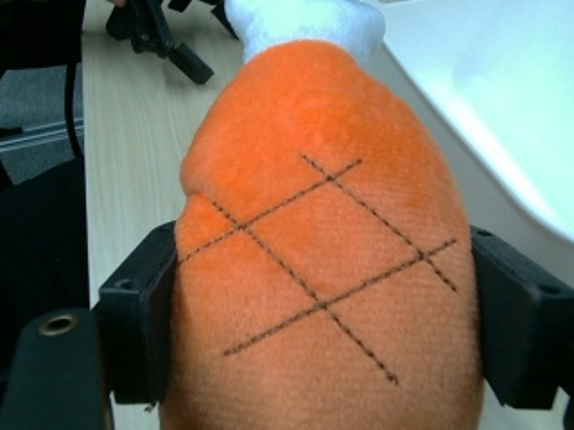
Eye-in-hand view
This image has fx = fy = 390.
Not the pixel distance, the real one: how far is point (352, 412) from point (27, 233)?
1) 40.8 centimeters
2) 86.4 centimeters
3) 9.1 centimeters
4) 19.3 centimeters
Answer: 1
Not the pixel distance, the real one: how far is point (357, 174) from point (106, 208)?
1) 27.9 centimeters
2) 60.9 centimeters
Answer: 1
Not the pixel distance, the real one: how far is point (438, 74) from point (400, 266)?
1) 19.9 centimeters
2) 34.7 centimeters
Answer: 2
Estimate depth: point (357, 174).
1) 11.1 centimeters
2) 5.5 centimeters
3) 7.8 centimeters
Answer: 3
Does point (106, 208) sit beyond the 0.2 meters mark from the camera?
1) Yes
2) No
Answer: 1
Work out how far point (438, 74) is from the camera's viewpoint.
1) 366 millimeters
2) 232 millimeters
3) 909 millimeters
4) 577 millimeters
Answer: 1
